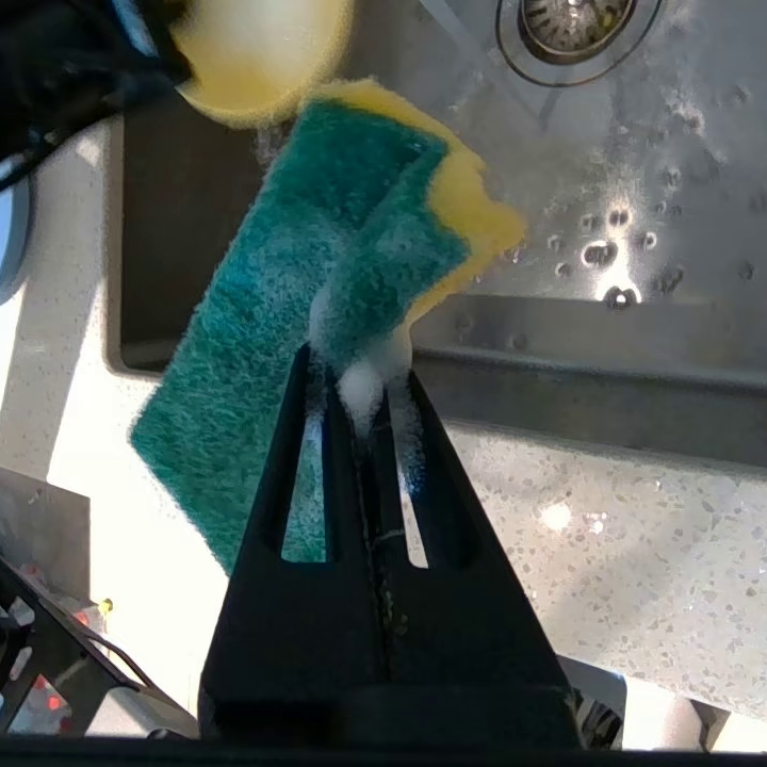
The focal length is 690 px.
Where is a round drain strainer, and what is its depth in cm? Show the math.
Location: (568, 38)
Opposite edges: (499, 43), (639, 43)
Size in pixels = 639 - 499 = 140 px
True size: about 9.5 cm
Distance from the camera = focal length * true size / size in pixels = 690 * 9.5 / 140 = 46.8 cm
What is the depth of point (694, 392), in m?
0.444
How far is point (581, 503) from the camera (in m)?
0.312
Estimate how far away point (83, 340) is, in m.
0.509
